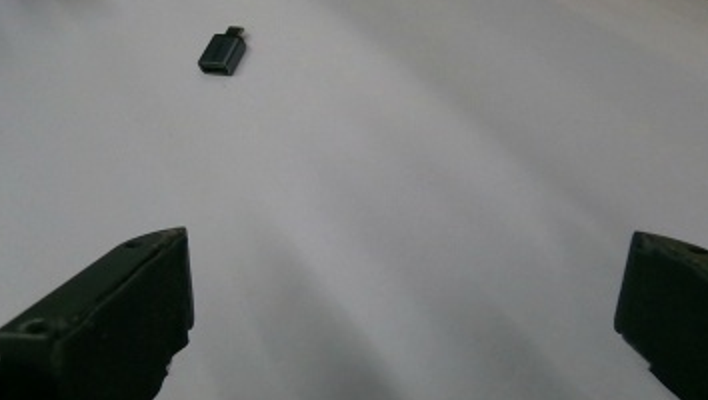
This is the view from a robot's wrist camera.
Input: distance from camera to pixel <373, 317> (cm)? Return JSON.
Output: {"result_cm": 13.1}
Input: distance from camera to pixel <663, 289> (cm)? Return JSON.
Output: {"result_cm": 7.6}
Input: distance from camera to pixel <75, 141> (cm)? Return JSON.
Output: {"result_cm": 18.1}
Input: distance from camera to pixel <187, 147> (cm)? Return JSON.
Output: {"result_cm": 17.3}
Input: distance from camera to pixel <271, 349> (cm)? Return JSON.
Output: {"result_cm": 12.9}
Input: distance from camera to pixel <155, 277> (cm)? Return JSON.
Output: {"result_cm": 7.2}
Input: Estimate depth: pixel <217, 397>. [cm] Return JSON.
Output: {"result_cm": 12.3}
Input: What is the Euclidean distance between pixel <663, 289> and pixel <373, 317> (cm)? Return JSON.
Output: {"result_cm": 7.7}
